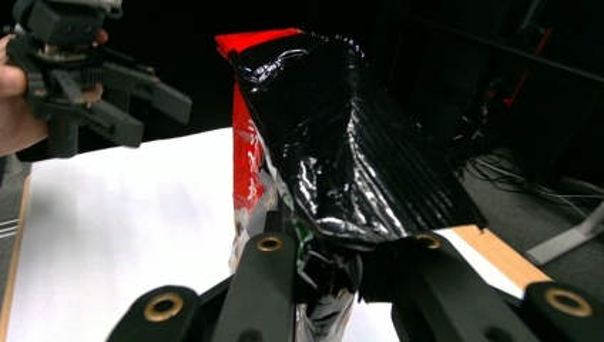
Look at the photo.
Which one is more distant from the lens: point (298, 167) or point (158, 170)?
point (158, 170)

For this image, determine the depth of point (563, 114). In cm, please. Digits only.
137.2

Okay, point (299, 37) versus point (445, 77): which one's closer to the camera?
point (299, 37)

